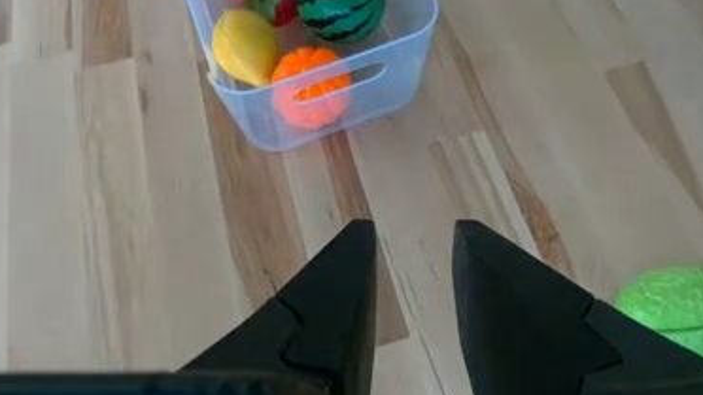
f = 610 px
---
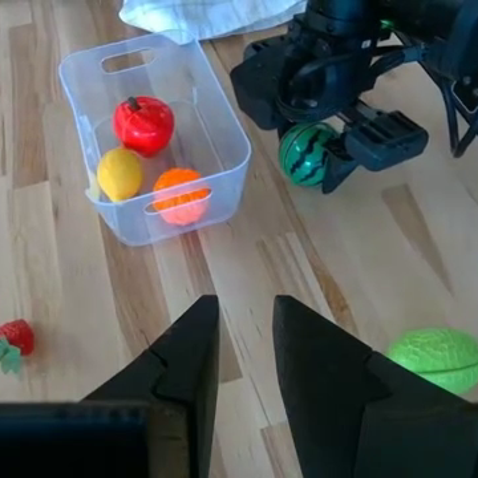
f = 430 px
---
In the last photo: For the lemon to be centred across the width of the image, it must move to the right.
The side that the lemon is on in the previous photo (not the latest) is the left.
